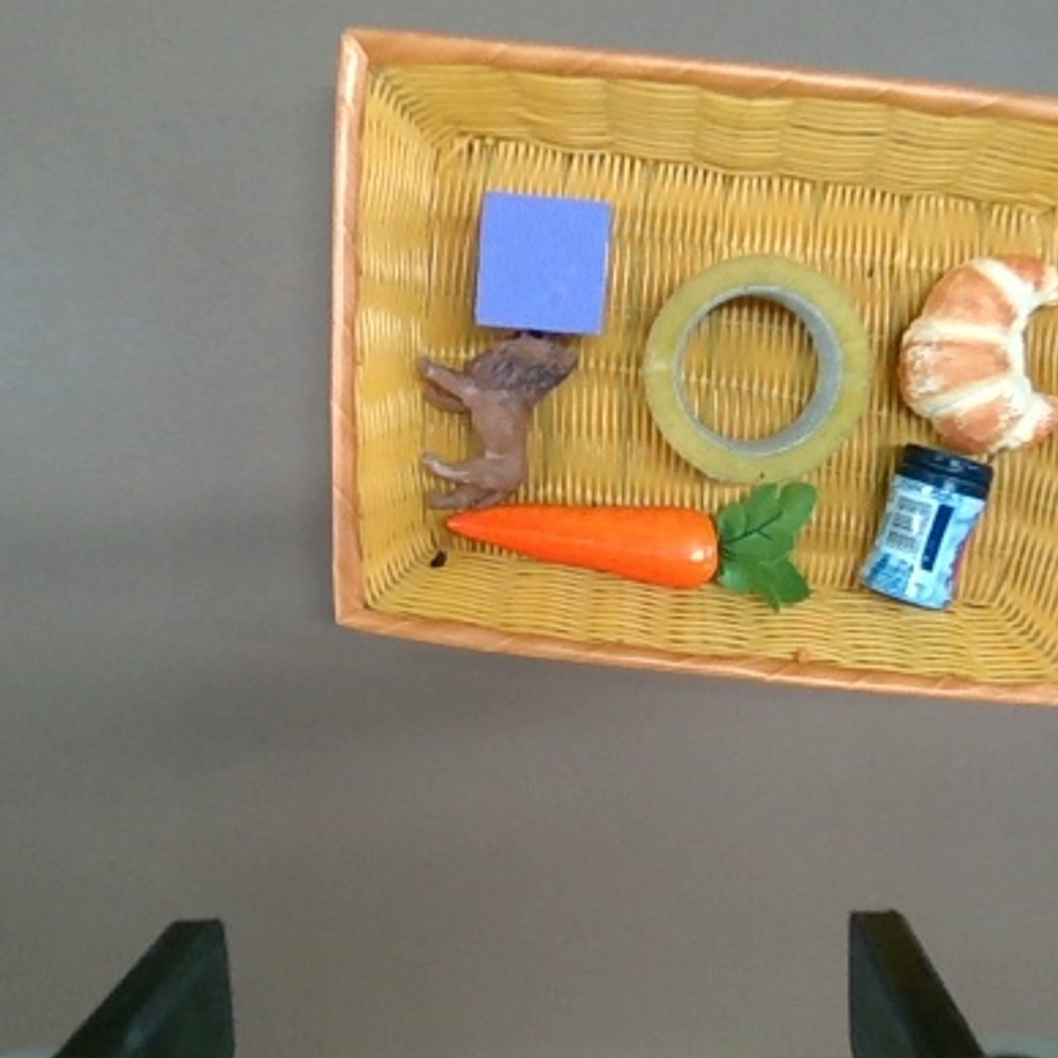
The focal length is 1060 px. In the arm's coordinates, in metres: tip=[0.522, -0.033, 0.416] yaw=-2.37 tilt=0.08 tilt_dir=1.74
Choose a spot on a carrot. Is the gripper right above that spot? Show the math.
Carrot: pixel (623, 538)
Spot straight below the gripper: (618, 522)
Error right in the image: about 0.002 m
Error up in the image: about -0.008 m
Image right, in the arm's axes = (cos(yaw), sin(yaw)) = (cos(-2.37), sin(-2.37)) = (-0.717, -0.697)
Image up, in the arm's axes = (-sin(yaw), cos(yaw)) = (0.697, -0.717)
Move = error right * image right + error up * image up = 0.002 * (-0.717, -0.697) + (-0.008) * (0.697, -0.717) = (-0.007, 0.004) m
New position = tip + move = (0.522, -0.033) + (-0.007, 0.004) = (0.515, -0.029) m
Length of the move = sqrt((-0.007)^2 + 0.004^2) = 0.008 m
Lined up (within 0.02 m)? 0.008 < 0.02, so yes
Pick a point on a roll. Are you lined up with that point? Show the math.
Roll: pixel (759, 369)
Spot straight below the gripper: (618, 522)
Error right in the image: about 0.075 m
Error up in the image: about 0.078 m
Image right, in the arm's axes = (cos(yaw), sin(yaw)) = (cos(-2.37), sin(-2.37)) = (-0.717, -0.697)
Image up, in the arm's axes = (-sin(yaw), cos(yaw)) = (0.697, -0.717)
Move = error right * image right + error up * image up = 0.075 * (-0.717, -0.697) + 0.078 * (0.697, -0.717) = (0.001, -0.108) m
New position = tip + move = (0.522, -0.033) + (0.001, -0.108) = (0.523, -0.141) m
Length of the move = sqrt(0.001^2 + (-0.108)^2) = 0.108 m
Lined up (within 0.02 m)? 0.108 >= 0.02, so no
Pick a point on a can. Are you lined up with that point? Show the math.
Can: pixel (928, 527)
Spot straight below the gripper: (618, 522)
Error right in the image: about 0.157 m
Error up in the image: about -0.001 m
Image right, in the arm's axes = (cos(yaw), sin(yaw)) = (cos(-2.37), sin(-2.37)) = (-0.717, -0.697)
Image up, in the arm's axes = (-sin(yaw), cos(yaw)) = (0.697, -0.717)
Move = error right * image right + error up * image up = 0.157 * (-0.717, -0.697) + (-0.001) * (0.697, -0.717) = (-0.113, -0.109) m
New position = tip + move = (0.522, -0.033) + (-0.113, -0.109) = (0.409, -0.142) m
Length of the move = sqrt((-0.113)^2 + (-0.109)^2) = 0.157 m
Lined up (within 0.02 m)? 0.157 >= 0.02, so no
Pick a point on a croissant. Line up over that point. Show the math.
Croissant: pixel (974, 344)
Spot straight below the gripper: (618, 522)
Error right in the image: about 0.176 m
Error up in the image: about 0.090 m
Image right, in the arm's axes = (cos(yaw), sin(yaw)) = (cos(-2.37), sin(-2.37)) = (-0.717, -0.697)
Image up, in the arm's axes = (-sin(yaw), cos(yaw)) = (0.697, -0.717)
Move = error right * image right + error up * image up = 0.176 * (-0.717, -0.697) + 0.090 * (0.697, -0.717) = (-0.063, -0.187) m
New position = tip + move = (0.522, -0.033) + (-0.063, -0.187) = (0.459, -0.220) m
Length of the move = sqrt((-0.063)^2 + (-0.187)^2) = 0.197 m
Already lined up (within 0.02 m)? 0.197 >= 0.02, so no
